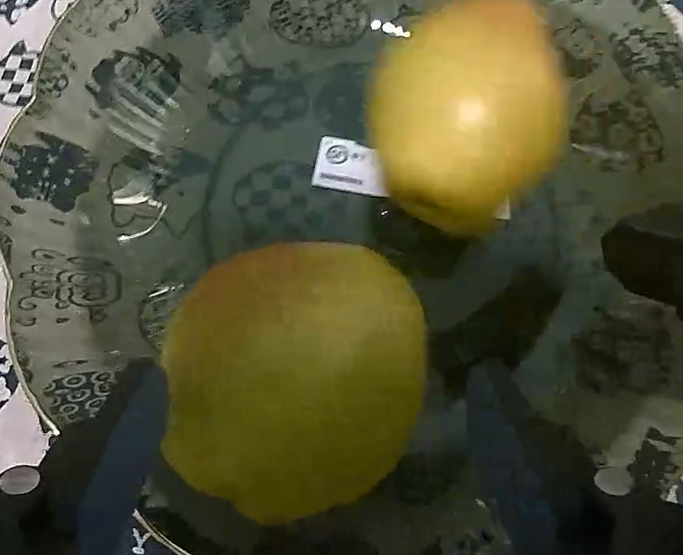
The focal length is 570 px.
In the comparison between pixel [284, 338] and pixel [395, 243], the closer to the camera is pixel [284, 338].
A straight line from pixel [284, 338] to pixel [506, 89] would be four inches long.
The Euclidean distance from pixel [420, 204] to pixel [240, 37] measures four inches.
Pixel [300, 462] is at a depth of five inches.
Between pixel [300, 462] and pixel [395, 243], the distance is four inches.
